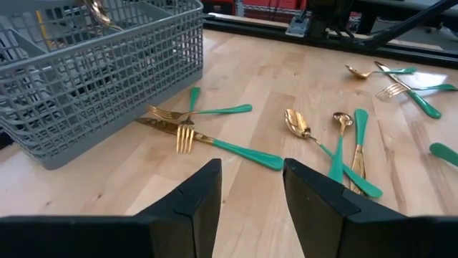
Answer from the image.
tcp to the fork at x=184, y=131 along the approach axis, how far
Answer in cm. 21.1 cm.
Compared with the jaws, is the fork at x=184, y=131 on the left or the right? Left.
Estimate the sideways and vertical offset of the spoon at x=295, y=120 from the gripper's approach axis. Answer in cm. Right by 8.6 cm / down by 4.8 cm.
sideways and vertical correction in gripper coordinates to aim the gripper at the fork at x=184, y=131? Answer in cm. Left by 7.6 cm / down by 5.6 cm.
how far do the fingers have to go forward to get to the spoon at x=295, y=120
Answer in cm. 23.8 cm.
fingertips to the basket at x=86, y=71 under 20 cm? Nope.
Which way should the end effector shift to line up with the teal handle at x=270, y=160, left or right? Right.
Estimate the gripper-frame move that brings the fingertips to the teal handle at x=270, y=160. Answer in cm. Right by 4.0 cm / down by 8.0 cm / forward by 16.9 cm.
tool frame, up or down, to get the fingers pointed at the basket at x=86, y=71 Up.
